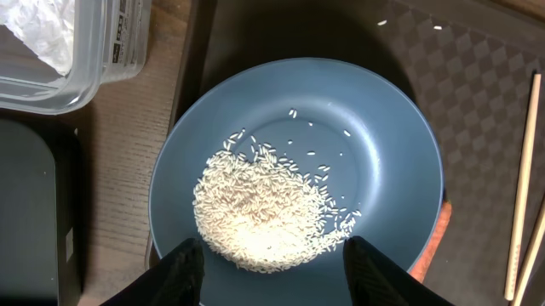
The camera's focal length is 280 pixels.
Operator: By how much should the gripper move forward to bring its tips level with the rice near 260,207? Don't use digits.
Robot: eleven centimetres
Operator: How far should the hand move laterally to line up with the rice near 260,207? Don't use digits.
Robot: one centimetre left
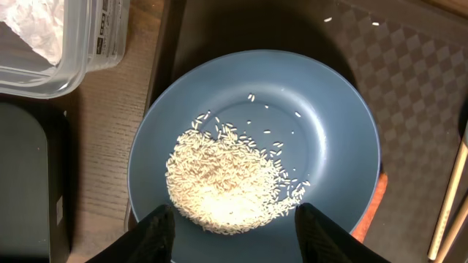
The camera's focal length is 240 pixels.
Operator: By how much should the gripper move forward to bring its tips level with the rice near 223,178? Don't use digits.
Robot: eleven centimetres
Operator: How far should the hand move laterally to line up with the rice near 223,178? Don't use digits.
Robot: one centimetre left
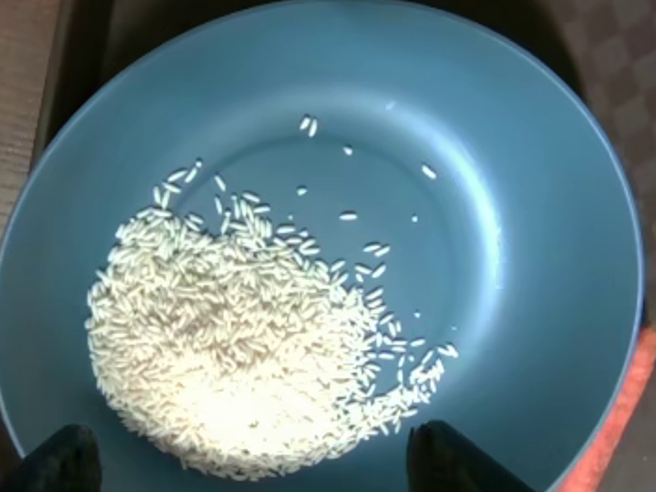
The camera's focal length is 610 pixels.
Operator: By how much should the gripper move forward to bring its tips level with the light-blue bowl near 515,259? Don't use digits.
Robot: thirteen centimetres
Operator: How far should the hand move laterally to line up with the light-blue bowl? Don't use digits.
Robot: ten centimetres right
